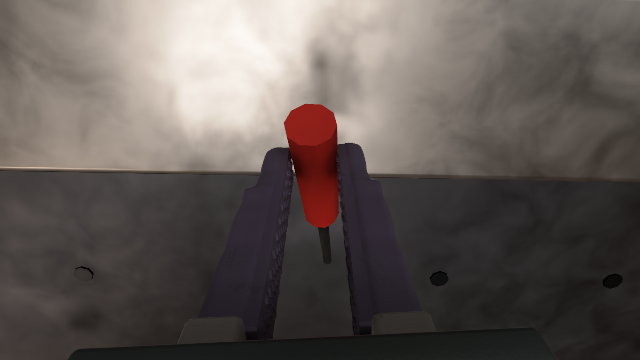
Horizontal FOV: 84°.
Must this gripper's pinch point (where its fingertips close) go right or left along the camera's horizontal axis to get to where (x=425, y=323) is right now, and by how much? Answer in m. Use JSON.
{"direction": "right", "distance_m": 0.024}

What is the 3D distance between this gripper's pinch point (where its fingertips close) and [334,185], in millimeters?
20

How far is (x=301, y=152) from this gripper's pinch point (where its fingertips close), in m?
0.02

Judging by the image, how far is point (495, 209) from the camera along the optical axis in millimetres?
414

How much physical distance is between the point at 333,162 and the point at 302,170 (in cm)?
1.4

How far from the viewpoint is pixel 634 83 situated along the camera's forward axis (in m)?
0.29

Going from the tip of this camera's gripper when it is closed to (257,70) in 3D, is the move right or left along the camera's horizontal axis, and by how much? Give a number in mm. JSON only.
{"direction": "left", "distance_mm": 47}

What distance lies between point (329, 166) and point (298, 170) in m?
0.01

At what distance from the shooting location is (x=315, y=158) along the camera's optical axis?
14.9 cm

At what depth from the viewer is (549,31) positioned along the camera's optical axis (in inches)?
10.61

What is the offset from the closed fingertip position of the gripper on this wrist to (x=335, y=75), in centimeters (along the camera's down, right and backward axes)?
(-7.5, 1.5, -11.6)

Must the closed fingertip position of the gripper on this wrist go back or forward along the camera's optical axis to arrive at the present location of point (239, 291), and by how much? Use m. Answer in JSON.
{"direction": "back", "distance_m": 0.083}

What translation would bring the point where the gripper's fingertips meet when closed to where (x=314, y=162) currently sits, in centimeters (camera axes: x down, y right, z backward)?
(0.1, 0.0, 1.6)

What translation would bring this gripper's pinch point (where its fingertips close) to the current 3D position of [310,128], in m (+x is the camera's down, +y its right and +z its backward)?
(-0.012, -0.001, 0.024)

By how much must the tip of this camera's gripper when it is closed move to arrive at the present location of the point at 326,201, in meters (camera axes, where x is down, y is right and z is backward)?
(0.020, 0.006, -0.021)

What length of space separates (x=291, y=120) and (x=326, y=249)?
0.16m

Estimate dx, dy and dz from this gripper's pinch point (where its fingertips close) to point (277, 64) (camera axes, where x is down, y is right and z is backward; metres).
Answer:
(-0.082, -0.031, -0.111)

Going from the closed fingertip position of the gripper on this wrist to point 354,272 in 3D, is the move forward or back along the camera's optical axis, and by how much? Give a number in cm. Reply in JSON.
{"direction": "back", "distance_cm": 7.9}

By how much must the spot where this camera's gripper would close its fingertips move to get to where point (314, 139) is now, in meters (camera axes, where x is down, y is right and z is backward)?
(-0.007, 0.000, 0.026)

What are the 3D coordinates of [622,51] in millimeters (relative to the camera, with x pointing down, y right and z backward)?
(-100, 235, -276)
